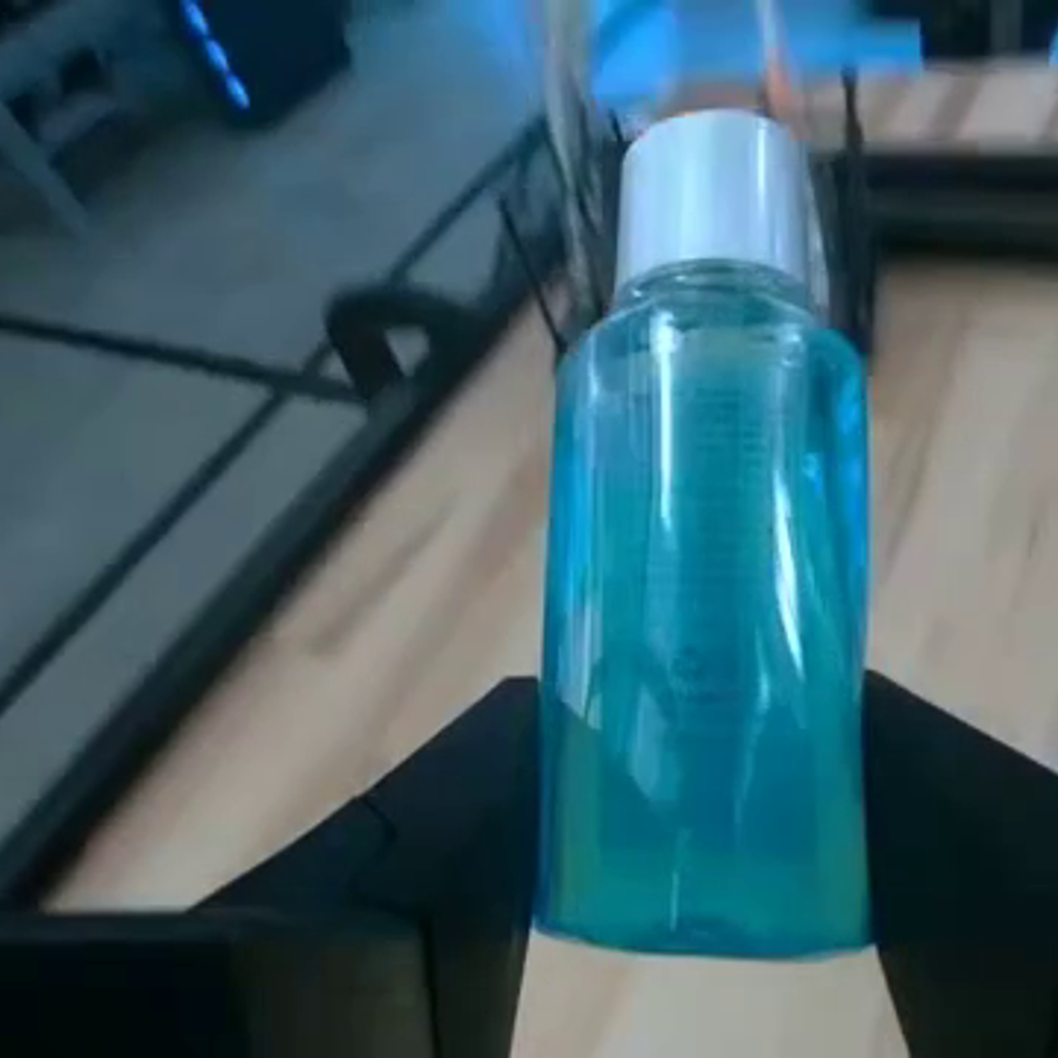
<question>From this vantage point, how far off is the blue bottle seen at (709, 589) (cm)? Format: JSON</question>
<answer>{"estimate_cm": 9.3}</answer>
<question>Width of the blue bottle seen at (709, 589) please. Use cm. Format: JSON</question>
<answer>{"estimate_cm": 3.4}</answer>
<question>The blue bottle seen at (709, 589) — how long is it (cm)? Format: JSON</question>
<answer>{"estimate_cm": 8.8}</answer>
